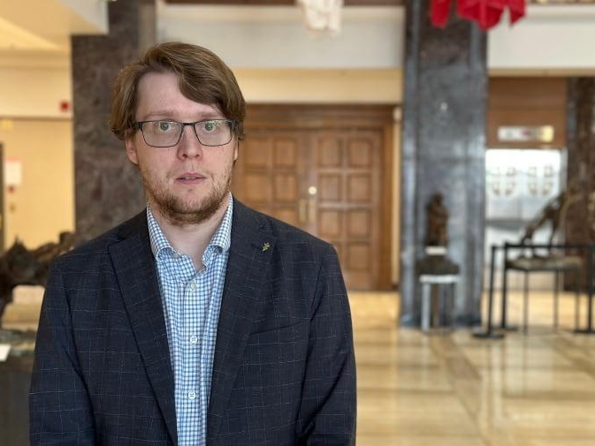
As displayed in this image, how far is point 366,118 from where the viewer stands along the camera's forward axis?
12312 millimetres

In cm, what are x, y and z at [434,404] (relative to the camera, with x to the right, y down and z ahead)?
(108, 143, 589)

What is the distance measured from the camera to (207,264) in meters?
1.78

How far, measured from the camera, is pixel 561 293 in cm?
1226

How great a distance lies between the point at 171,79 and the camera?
5.49 feet

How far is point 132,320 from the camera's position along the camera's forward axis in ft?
5.60

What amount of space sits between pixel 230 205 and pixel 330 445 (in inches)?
24.3

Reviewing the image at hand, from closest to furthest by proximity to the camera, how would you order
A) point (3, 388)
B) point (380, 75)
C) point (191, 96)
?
point (191, 96), point (3, 388), point (380, 75)

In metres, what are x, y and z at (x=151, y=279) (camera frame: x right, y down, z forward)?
(-0.34, 0.13, 1.75)

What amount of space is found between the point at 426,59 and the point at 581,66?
194 centimetres

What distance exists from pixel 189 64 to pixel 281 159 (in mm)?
10894

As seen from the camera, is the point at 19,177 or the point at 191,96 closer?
the point at 191,96

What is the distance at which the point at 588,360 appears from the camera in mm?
7480

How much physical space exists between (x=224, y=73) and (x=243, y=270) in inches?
18.2

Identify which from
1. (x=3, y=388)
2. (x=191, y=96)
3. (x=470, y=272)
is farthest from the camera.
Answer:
(x=470, y=272)

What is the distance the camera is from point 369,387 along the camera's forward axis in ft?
21.0

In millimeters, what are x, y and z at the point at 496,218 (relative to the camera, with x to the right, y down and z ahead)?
(3286, -73, 12373)

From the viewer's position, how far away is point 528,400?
6.02m

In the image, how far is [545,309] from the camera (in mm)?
10758

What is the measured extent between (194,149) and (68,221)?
10824 mm

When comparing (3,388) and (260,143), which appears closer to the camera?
(3,388)

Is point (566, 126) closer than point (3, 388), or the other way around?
point (3, 388)

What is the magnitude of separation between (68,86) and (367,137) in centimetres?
483
